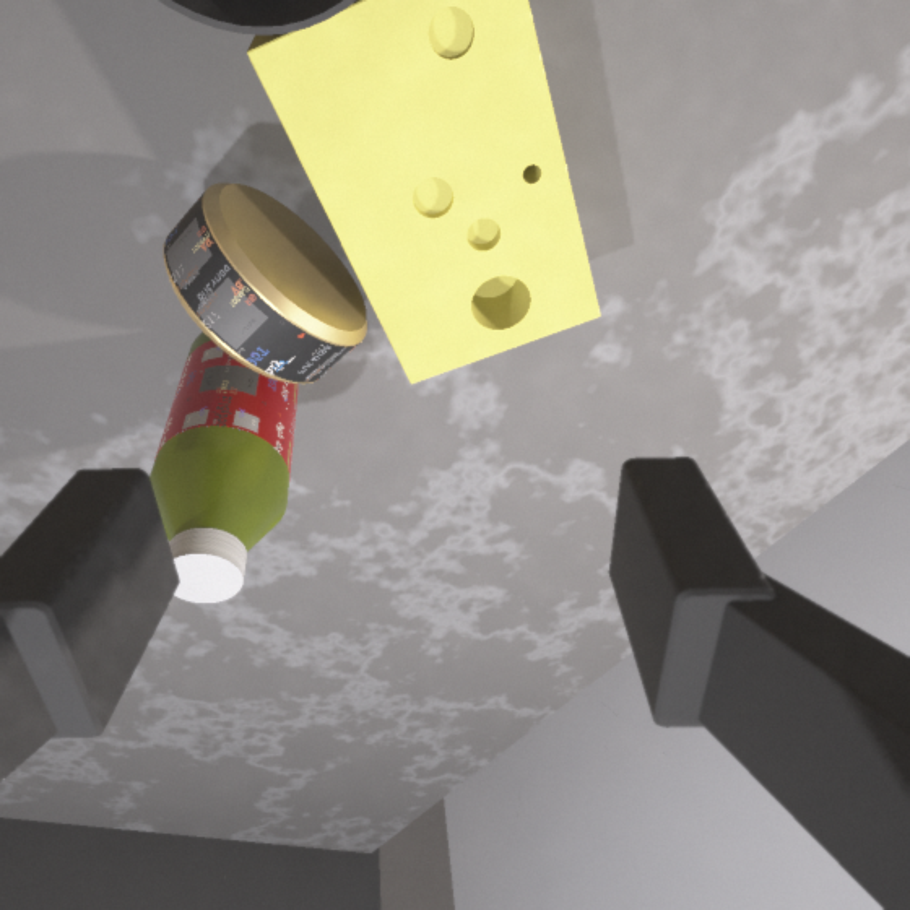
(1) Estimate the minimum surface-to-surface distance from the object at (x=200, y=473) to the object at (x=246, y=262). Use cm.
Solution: 2.3
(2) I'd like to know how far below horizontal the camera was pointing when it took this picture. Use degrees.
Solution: 48
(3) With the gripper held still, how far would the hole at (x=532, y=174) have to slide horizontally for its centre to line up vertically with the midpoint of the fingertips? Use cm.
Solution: 6.6
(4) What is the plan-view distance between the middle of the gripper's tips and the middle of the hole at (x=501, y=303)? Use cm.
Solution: 9.4
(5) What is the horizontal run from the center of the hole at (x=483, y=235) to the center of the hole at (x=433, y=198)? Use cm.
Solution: 2.6
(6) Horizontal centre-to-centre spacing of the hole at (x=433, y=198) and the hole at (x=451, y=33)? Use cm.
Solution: 5.5
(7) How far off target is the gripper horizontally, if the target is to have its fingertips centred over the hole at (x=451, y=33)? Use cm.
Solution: 3.9
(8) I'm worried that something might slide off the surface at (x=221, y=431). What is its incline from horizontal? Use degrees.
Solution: 90
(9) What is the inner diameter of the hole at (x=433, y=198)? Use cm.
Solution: 1.6
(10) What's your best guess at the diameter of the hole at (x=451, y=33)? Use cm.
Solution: 1.5
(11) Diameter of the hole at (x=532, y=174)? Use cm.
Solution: 0.7
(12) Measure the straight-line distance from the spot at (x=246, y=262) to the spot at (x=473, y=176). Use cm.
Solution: 9.2
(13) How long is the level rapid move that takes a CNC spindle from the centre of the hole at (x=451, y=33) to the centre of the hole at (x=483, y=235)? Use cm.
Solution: 7.2
